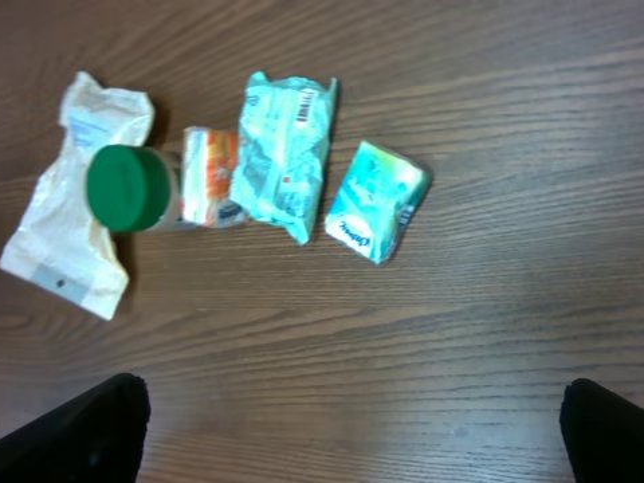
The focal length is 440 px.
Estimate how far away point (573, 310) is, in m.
0.29
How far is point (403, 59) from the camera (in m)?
0.32
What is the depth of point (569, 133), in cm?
28.3
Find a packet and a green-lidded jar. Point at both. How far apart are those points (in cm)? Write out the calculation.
Packet: at (285, 120), depth ≈ 34.1 cm
Green-lidded jar: at (133, 173), depth ≈ 31.9 cm
Gap across the image ≈ 11.7 cm
Depth gap = 34.1 − 31.9 = 2.2 cm
Total distance = √(gap across the image² + depth gap²) = √(11.7² + 2.2²) = 11.9 cm
